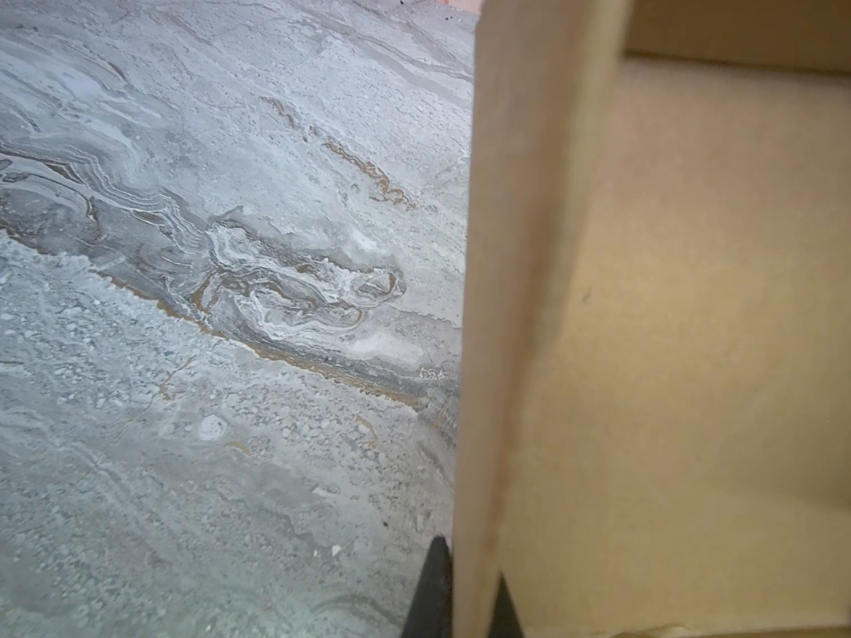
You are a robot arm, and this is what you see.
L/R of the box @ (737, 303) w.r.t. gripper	right
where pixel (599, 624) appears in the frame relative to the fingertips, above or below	below
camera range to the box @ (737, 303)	11.7 cm
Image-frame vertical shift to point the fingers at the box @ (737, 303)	up
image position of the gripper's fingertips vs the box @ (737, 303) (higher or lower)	lower
